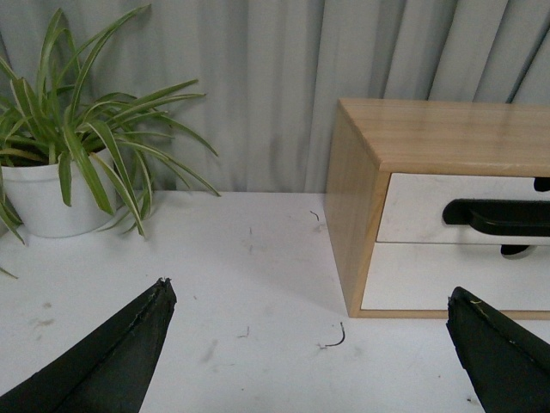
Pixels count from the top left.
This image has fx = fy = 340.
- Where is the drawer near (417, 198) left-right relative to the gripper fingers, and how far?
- That's 13.1 cm right.
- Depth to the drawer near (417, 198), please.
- 33.7 cm or so.
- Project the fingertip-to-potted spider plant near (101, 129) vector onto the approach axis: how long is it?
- 37.1 cm more.
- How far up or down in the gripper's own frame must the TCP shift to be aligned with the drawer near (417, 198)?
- Go 8.8 cm down.
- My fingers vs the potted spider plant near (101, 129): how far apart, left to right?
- Should be 23.9 cm left.
